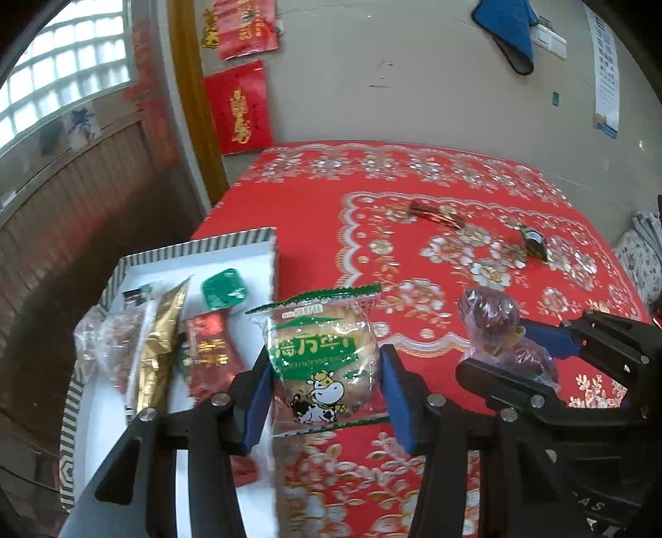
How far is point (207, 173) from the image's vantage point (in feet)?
2.009

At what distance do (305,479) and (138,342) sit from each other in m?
0.172

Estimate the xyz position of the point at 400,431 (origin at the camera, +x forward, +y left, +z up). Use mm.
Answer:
(75, -26, -51)

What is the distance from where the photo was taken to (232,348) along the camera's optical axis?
18.8 centimetres

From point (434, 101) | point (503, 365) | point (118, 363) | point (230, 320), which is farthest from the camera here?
point (434, 101)

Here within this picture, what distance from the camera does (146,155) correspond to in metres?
0.408

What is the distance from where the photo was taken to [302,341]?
0.346 feet

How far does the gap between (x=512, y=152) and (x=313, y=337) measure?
0.816 m

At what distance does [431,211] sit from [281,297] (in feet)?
0.789

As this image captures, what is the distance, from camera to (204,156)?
0.580 m

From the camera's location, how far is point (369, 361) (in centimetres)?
10.3

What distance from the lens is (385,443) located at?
0.155m

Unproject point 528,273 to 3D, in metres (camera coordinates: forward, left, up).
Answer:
(0.255, -0.264, 0.015)

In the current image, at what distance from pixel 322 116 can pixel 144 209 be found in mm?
490

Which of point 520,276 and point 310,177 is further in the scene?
point 310,177

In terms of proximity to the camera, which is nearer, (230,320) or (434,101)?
(230,320)

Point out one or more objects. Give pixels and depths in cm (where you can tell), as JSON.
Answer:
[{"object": "clear bag", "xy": [111, 339]}, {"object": "wrapped bread bun", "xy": [323, 355], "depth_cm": 10.3}, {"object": "striped box", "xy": [232, 238], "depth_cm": 26.7}, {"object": "green packet", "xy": [223, 287], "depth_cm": 23.7}, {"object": "gold packet", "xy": [159, 343], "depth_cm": 17.9}, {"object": "red packet", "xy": [208, 347], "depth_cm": 18.0}]

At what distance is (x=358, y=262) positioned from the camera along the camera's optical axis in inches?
11.03
